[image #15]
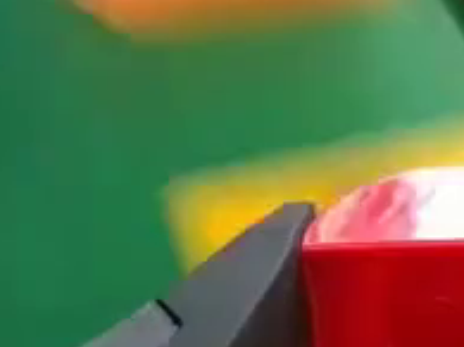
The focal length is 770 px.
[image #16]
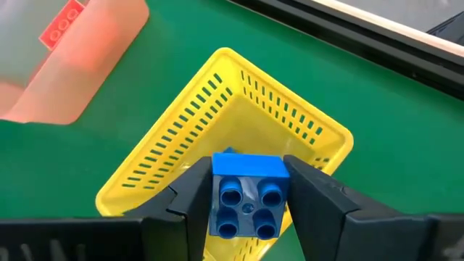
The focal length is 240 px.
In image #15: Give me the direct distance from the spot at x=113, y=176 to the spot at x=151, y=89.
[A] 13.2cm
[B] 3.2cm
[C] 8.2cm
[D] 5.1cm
D
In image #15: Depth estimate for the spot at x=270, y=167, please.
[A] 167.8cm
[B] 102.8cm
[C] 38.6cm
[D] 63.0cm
C
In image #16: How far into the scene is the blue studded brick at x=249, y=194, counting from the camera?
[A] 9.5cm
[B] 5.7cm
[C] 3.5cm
A
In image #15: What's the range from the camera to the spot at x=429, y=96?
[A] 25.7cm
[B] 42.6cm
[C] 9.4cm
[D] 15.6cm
B
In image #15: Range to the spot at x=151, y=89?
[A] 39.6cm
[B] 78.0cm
A
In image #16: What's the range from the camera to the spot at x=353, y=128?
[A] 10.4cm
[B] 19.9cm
B
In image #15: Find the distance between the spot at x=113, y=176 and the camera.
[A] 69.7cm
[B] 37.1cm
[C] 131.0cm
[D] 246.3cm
B
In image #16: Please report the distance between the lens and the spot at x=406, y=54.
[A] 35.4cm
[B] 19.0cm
B
